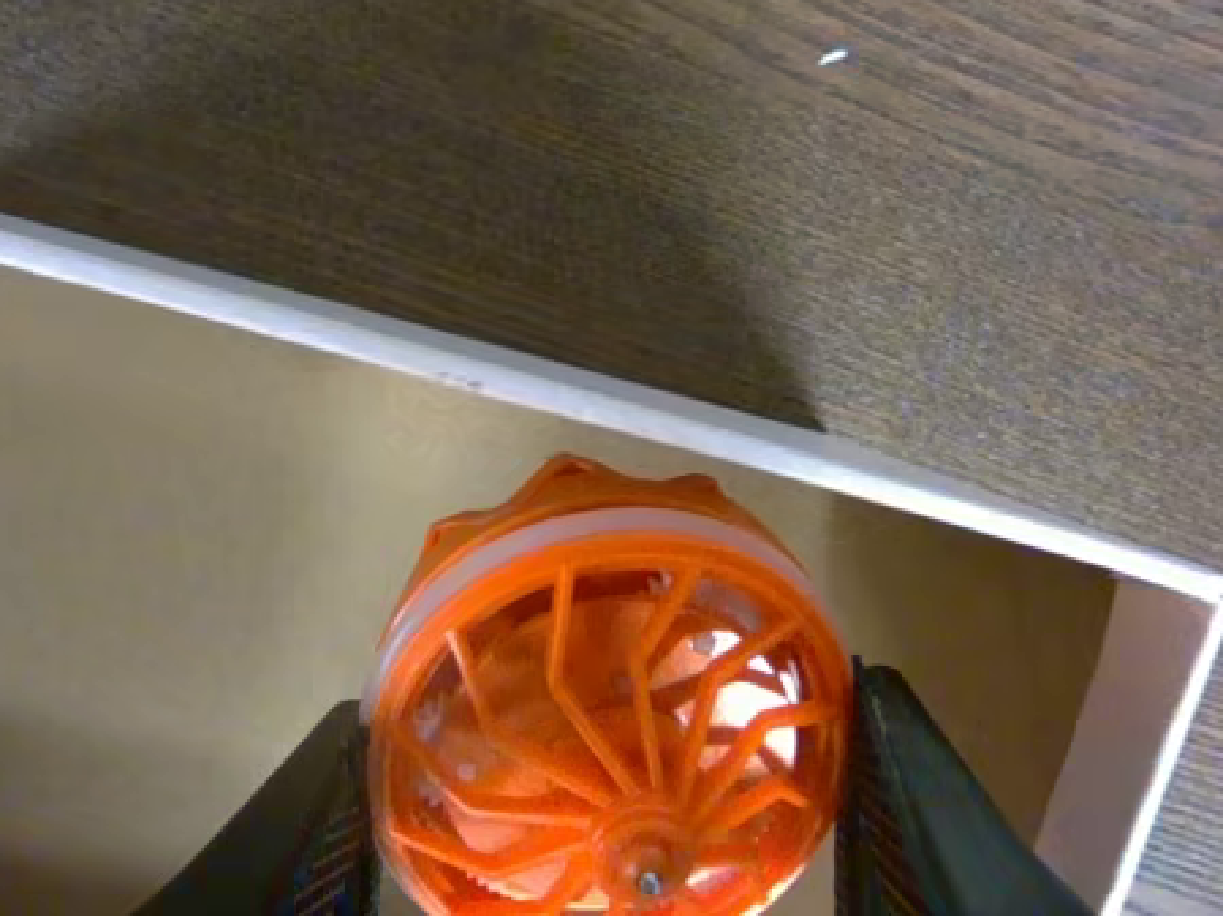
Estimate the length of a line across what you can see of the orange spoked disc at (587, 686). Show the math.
Real size: about 4.8 cm
Opposite edges: (370, 686), (849, 686)
Apparent size = 849 - 370 = 479 px
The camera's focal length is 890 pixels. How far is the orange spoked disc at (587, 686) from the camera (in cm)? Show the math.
Depth = focal length * real size / apparent size = 890 * 4.8 / 479 = 8.9 cm
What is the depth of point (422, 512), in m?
0.18
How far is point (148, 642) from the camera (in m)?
0.18
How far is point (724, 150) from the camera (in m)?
0.18
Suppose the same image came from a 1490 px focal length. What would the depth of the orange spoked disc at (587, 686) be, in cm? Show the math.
Depth = focal length * real size / apparent size = 1490 * 4.8 / 479 = 14.9 cm
